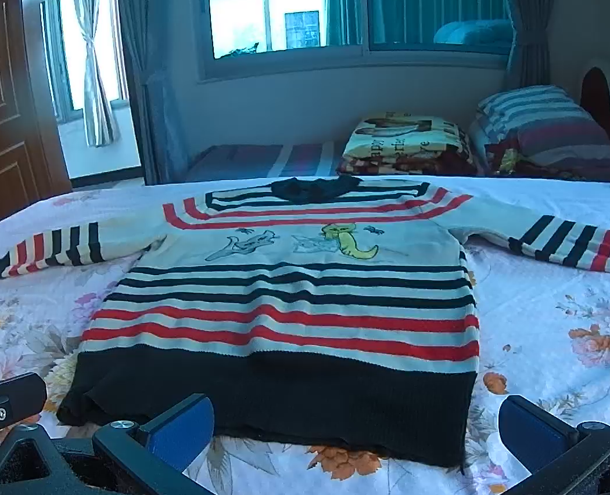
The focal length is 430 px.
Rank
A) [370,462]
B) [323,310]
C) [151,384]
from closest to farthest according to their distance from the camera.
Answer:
[370,462] → [151,384] → [323,310]

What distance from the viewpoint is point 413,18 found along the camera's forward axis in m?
2.33

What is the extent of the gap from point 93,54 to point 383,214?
383.8cm

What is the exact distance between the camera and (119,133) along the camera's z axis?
3614 millimetres

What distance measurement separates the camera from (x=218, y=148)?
220.1 cm

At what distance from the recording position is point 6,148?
1984 millimetres

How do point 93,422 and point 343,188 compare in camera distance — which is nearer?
point 93,422

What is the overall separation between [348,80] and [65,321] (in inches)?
73.33

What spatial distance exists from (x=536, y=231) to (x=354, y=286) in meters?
0.29

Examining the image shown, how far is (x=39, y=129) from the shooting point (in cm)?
222.7

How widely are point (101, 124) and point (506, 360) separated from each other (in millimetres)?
4005

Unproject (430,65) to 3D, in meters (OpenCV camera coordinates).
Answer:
(0.589, -0.915, 1.934)

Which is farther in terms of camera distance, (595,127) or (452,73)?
(452,73)

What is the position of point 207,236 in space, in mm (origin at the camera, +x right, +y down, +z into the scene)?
(-144, -18, 628)

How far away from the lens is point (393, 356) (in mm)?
369

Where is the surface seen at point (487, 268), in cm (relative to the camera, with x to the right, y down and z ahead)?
(22.0, 2.3, 49.0)

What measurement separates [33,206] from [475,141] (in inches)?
67.38

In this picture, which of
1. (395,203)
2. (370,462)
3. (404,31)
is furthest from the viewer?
(404,31)

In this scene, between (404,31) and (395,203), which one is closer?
(395,203)

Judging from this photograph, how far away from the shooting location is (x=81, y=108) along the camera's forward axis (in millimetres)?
3641

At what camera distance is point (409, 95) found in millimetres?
2004

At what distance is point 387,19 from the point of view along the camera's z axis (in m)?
2.38

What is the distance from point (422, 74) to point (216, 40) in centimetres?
108.8
